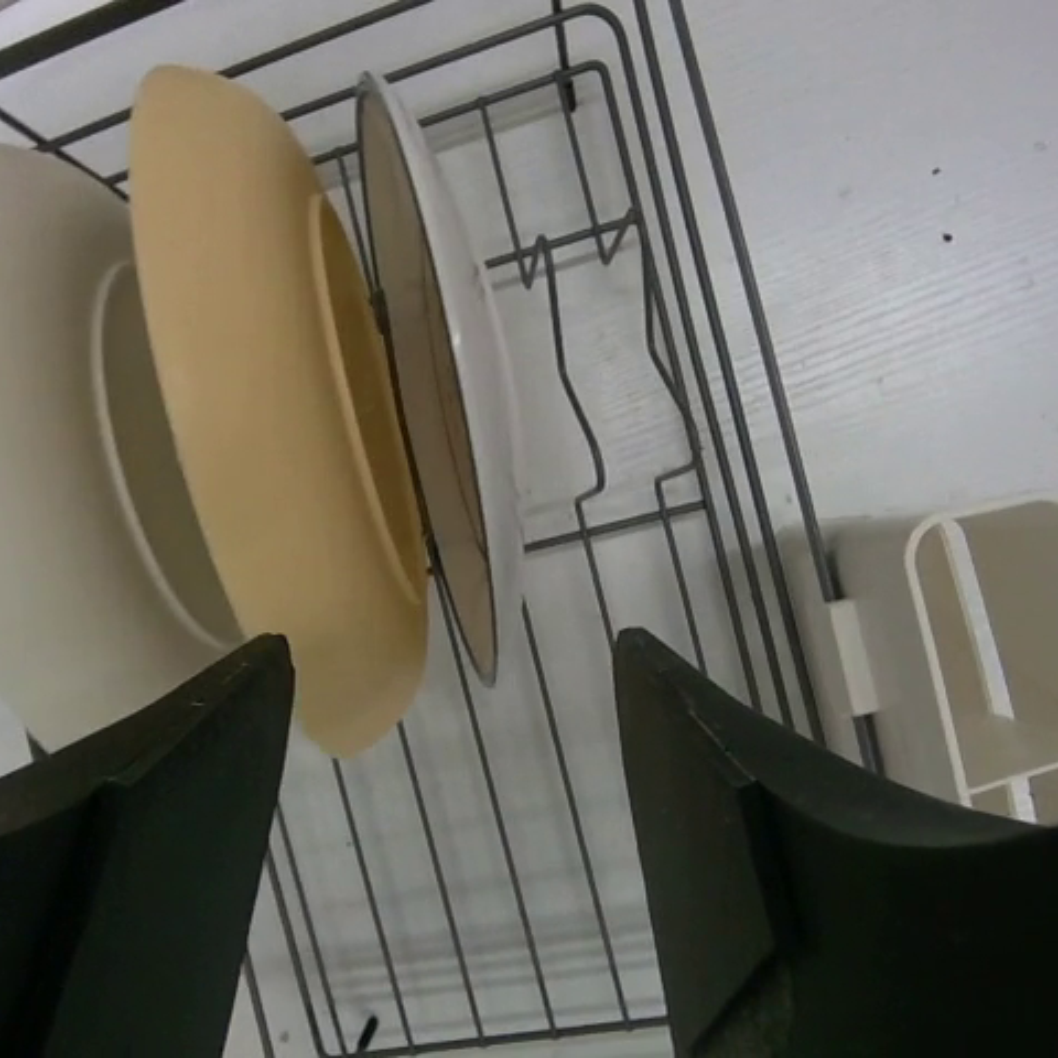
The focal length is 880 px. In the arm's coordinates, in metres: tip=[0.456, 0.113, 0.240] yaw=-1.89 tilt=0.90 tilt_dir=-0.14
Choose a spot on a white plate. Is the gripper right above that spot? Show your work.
White plate: pixel (84, 596)
Where the gripper would land: (583, 587)
Error right in the image ≈ -0.096 m
Error up in the image ≈ 0.006 m
Image right, in the arm's axes = (cos(yaw), sin(yaw)) = (cos(-1.89), sin(-1.89)) = (-0.314, -0.949)
Image up, in the arm's axes = (-sin(yaw), cos(yaw)) = (0.949, -0.314)
Move = error right × image right + error up × image up = -0.096 × (-0.314, -0.949) + 0.006 × (0.949, -0.314) = (0.036, 0.089) m
New position = tip + move = (0.456, 0.113) + (0.036, 0.089) = (0.492, 0.202) m
Distance to move = √(0.036² + 0.089²) = 0.096 m
Lined up (within 0.02 m)? 0.096 ≥ 0.02, so no
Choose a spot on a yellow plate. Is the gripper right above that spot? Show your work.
Yellow plate: pixel (270, 353)
Where the gripper would land: (583, 587)
Error right in the image ≈ -0.043 m
Error up in the image ≈ 0.056 m
Image right, in the arm's axes = (cos(yaw), sin(yaw)) = (cos(-1.89), sin(-1.89)) = (-0.314, -0.949)
Image up, in the arm's axes = (-sin(yaw), cos(yaw)) = (0.949, -0.314)
Move = error right × image right + error up × image up = -0.043 × (-0.314, -0.949) + 0.056 × (0.949, -0.314) = (0.067, 0.023) m
New position = tip + move = (0.456, 0.113) + (0.067, 0.023) = (0.523, 0.136) m
Distance to move = √(0.067² + 0.023²) = 0.071 m
Lined up (within 0.02 m)? 0.071 ≥ 0.02, so no
